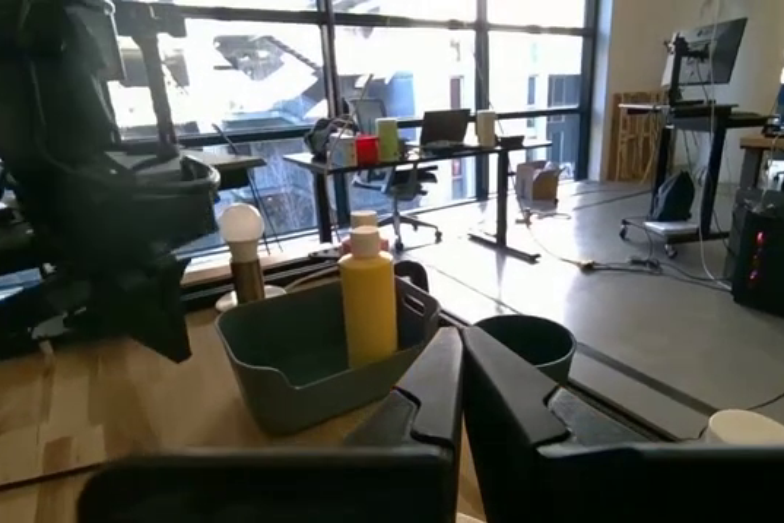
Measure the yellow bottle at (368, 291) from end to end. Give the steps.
Physical size ≈ 13.2 cm
Endpoints: (362, 226), (375, 362)
Size in pixels = √((375 − 362)² + (362 − 226)²) = 137 px
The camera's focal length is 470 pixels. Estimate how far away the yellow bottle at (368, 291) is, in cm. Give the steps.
Depth = focal length × physical size / size in pixels = 470 × 13.2 / 137 = 45.3 cm
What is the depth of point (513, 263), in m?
3.183
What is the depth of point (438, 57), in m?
3.998
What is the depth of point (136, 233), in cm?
32.6
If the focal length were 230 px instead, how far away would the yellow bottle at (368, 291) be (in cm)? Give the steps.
Depth = focal length × physical size / size in pixels = 230 × 13.2 / 137 = 22.2 cm
